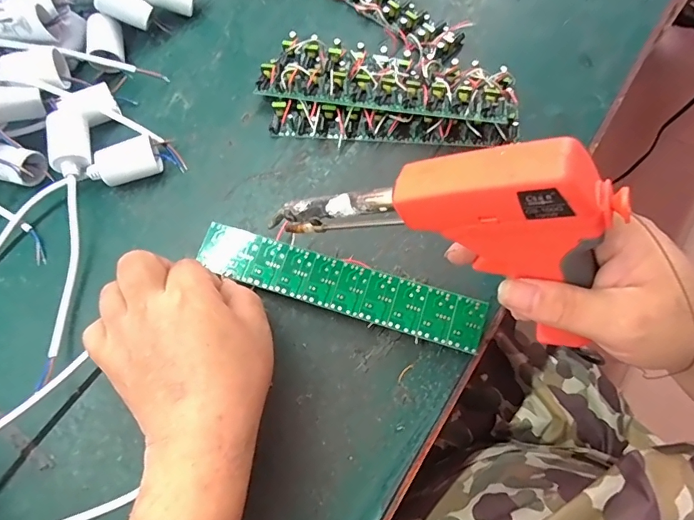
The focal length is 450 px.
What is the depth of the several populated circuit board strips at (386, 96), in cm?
37.8
